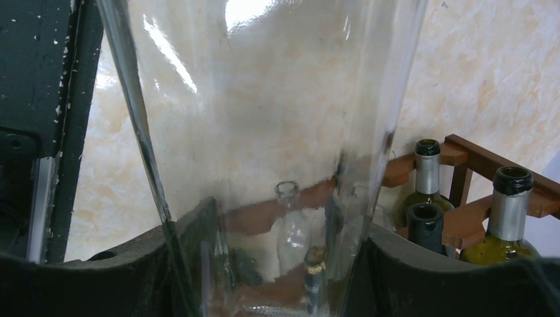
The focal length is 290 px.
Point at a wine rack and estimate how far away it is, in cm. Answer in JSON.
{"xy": [469, 158], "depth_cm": 37.4}
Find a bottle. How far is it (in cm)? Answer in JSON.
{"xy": [424, 214], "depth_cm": 25.8}
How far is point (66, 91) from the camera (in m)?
0.255
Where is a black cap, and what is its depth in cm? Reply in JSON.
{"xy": [514, 181], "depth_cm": 25.7}
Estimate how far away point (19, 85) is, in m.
0.239
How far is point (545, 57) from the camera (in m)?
0.392
